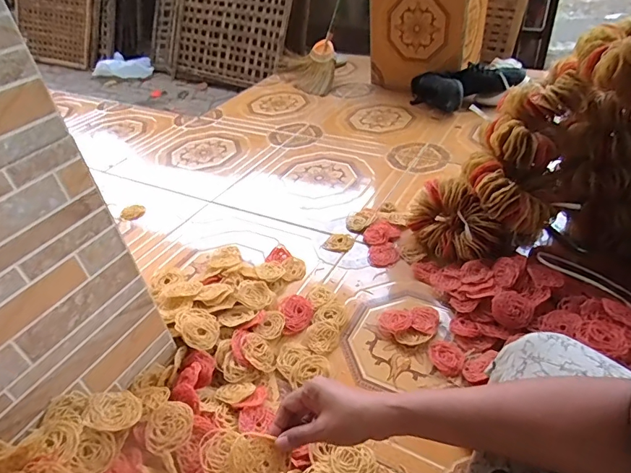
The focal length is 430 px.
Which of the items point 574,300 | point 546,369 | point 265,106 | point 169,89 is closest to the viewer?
point 546,369

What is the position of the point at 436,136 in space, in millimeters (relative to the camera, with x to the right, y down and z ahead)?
(355, -292, 1249)

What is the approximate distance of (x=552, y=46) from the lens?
2238 mm

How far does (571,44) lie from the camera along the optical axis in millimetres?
2199

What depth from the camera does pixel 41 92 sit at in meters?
0.429

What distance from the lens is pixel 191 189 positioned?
3.858 feet

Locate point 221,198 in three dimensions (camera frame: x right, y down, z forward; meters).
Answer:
(-0.236, -0.095, 1.114)

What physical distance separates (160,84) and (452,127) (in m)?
1.556

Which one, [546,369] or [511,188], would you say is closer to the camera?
[546,369]

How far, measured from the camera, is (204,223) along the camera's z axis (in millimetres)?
1057

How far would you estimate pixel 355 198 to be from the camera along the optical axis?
1065mm

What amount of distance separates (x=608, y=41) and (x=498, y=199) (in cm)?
28.1

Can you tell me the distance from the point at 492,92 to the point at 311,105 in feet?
2.003

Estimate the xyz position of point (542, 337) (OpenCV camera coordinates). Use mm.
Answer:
(268, 120, 497)

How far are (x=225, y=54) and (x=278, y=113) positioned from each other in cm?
75.1

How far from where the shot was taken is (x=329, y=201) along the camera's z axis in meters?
1.065

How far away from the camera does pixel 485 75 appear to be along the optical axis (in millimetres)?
1306

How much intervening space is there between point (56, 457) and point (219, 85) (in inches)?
74.35

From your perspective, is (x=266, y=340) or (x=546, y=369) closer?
(x=546, y=369)

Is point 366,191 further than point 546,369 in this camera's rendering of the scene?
Yes

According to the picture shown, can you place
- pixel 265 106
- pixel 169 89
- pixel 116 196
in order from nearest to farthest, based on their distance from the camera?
pixel 116 196, pixel 265 106, pixel 169 89

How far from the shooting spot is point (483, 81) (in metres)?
1.317

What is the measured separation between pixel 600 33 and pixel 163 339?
801 mm
